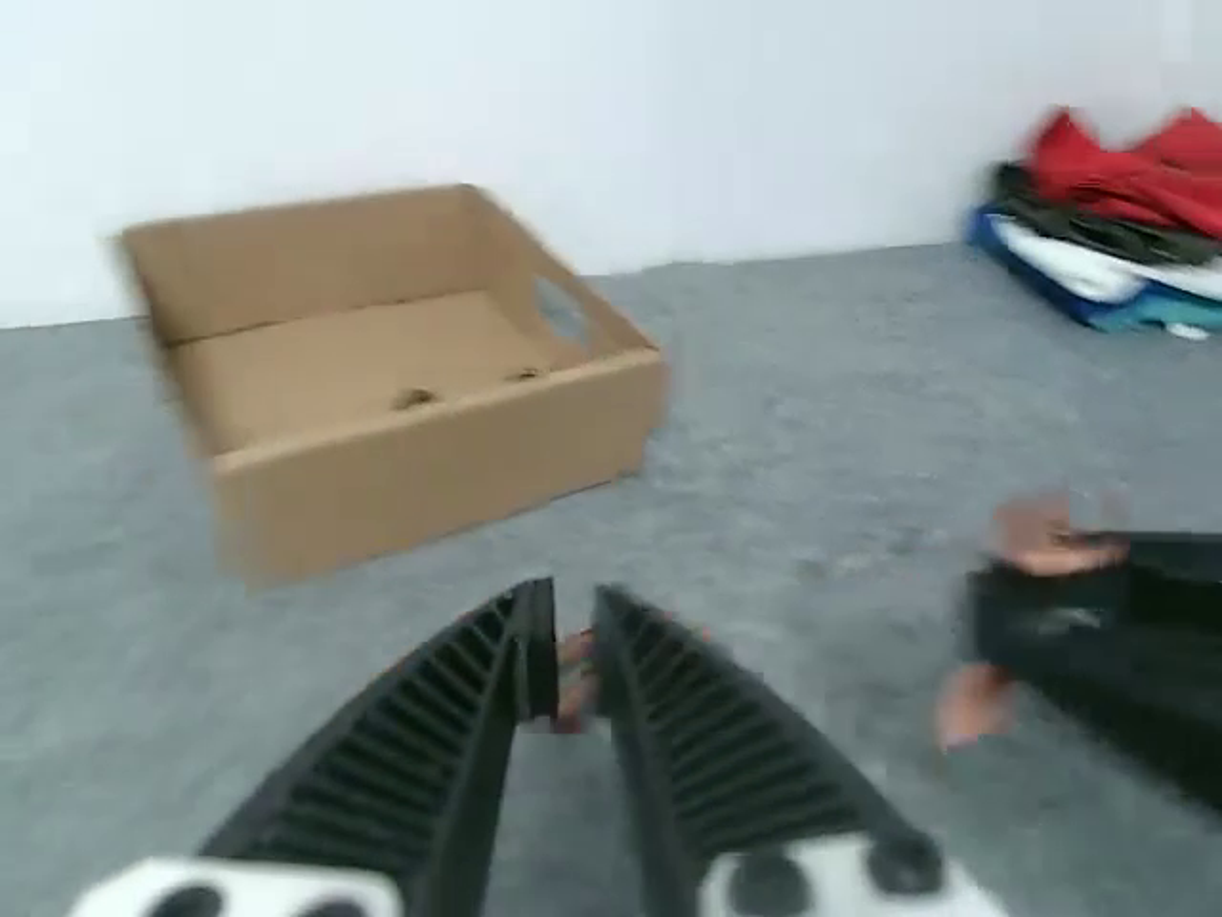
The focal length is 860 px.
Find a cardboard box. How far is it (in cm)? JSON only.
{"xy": [411, 470], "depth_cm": 33.2}
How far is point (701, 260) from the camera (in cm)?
60.0
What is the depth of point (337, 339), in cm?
46.4
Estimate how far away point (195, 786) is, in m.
0.271
